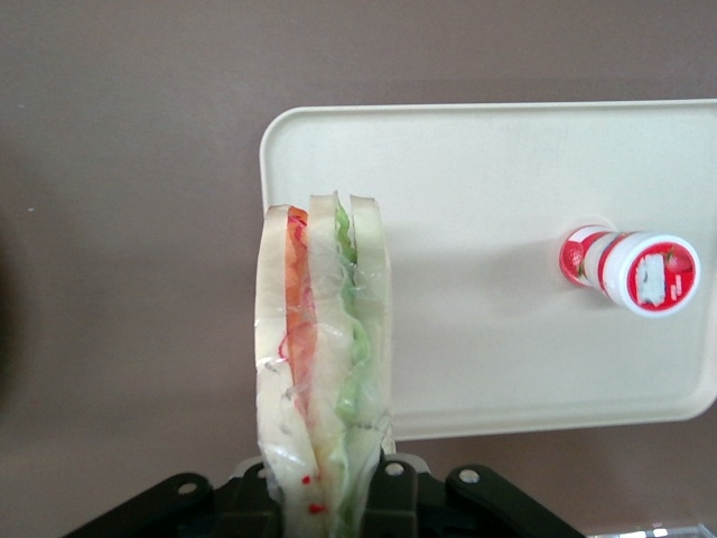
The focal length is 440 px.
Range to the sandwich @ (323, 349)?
about 4.4 inches
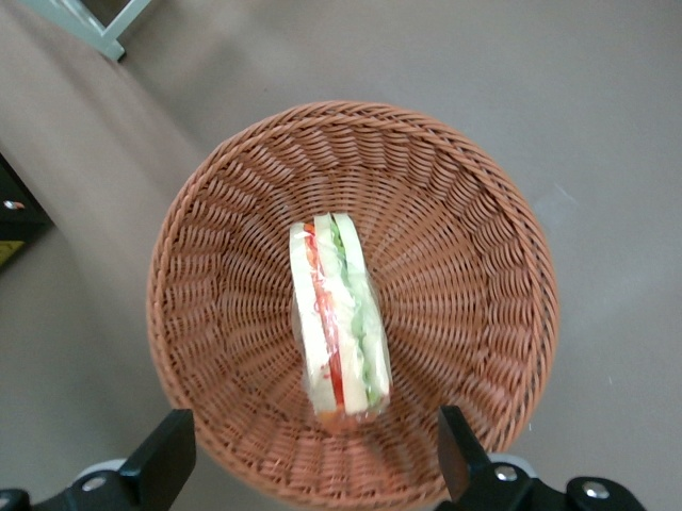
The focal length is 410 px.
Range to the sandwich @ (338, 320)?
about 9.7 inches
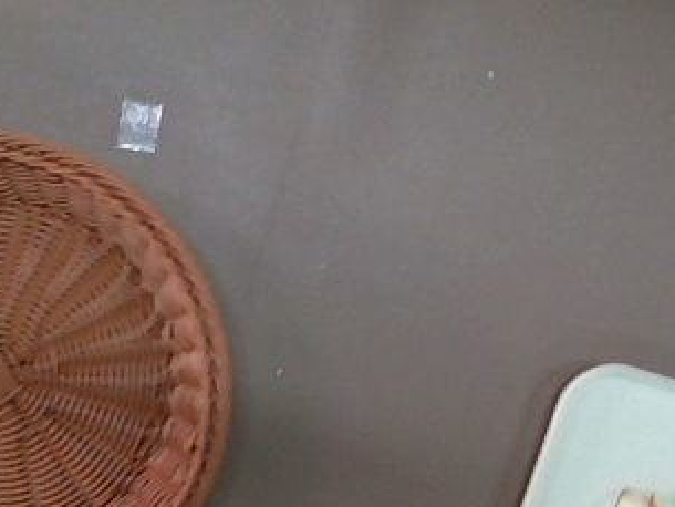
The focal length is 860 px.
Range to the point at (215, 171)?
about 21.3 inches
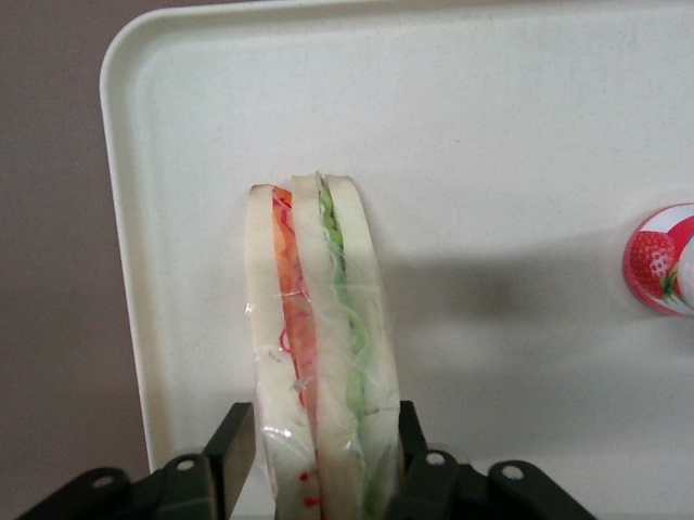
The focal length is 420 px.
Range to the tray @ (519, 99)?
about 7.2 inches
